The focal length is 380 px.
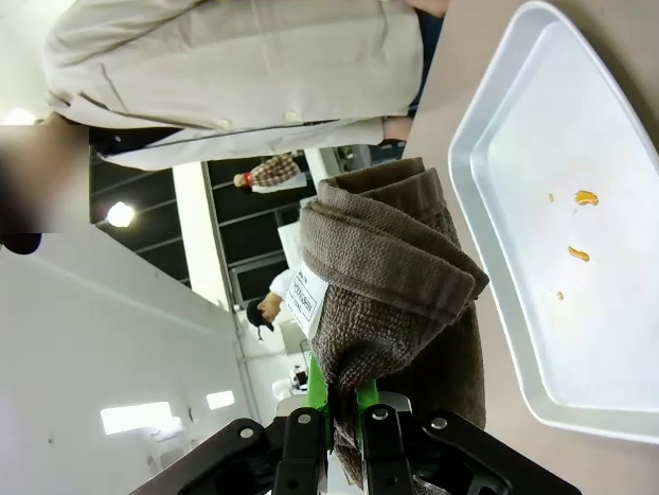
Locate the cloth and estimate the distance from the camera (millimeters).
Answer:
(396, 270), 110 millimeters

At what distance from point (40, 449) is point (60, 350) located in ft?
2.210

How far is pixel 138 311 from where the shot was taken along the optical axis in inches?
121.47

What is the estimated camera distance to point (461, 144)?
447mm

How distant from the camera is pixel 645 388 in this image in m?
0.229

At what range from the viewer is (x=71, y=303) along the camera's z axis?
2136 mm

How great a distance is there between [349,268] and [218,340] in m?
5.294

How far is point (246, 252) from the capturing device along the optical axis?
620.9 centimetres

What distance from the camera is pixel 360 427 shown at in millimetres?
98

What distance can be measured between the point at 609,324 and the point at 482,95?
0.833 feet

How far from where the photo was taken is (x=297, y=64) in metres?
0.552

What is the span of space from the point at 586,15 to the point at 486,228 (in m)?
0.293

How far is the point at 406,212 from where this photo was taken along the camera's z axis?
13.3 centimetres

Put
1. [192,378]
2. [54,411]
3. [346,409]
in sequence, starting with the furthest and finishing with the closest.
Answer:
1. [192,378]
2. [54,411]
3. [346,409]

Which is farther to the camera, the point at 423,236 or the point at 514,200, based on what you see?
the point at 514,200

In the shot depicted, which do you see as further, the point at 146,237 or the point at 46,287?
the point at 146,237

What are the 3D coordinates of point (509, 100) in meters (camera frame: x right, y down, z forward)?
(0.181, -0.150, 0.344)

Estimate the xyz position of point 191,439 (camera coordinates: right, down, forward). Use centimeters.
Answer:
(-128.6, 177.6, 313.5)
